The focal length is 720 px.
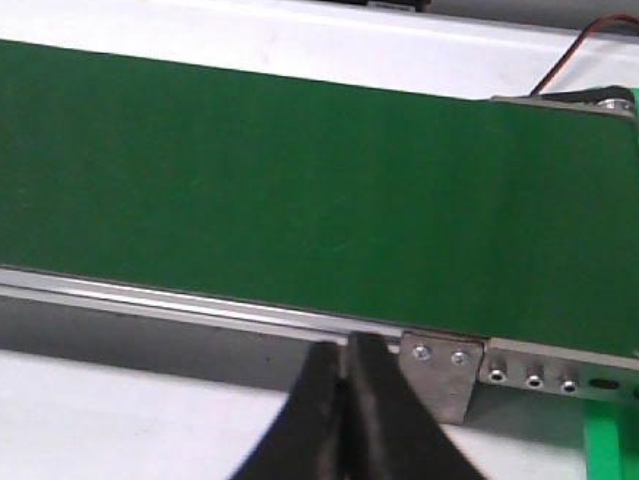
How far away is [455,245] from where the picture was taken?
1.047 ft

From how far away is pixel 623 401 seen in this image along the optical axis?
29.6 cm

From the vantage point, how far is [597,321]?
0.294m

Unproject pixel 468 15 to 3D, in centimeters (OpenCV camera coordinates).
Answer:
(11.6, -17.5, 55.0)

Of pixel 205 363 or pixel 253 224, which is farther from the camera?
pixel 205 363

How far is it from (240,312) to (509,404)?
0.140 metres

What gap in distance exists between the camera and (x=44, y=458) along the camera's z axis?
329 mm

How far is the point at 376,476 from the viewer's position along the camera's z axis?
7.7 cm

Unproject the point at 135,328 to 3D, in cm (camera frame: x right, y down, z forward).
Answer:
(-8.1, 3.9, 32.5)

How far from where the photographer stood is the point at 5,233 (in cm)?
31.9

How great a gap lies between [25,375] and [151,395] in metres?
0.061

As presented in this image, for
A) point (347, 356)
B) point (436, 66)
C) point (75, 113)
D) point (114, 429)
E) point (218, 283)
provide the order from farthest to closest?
1. point (436, 66)
2. point (75, 113)
3. point (114, 429)
4. point (218, 283)
5. point (347, 356)

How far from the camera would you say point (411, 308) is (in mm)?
299

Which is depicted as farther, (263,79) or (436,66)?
(436,66)

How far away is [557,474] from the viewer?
0.326 m

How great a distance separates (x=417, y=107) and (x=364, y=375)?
0.295 meters

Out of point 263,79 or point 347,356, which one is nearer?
point 347,356

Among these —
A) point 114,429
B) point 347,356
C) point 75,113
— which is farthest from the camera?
point 75,113

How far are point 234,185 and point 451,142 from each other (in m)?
0.111

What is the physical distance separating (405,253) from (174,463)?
0.138 m

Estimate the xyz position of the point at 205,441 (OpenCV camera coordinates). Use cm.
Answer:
(-5.1, 9.1, 33.5)

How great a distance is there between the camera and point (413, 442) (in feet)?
0.269

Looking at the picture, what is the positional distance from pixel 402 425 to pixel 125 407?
0.283 m
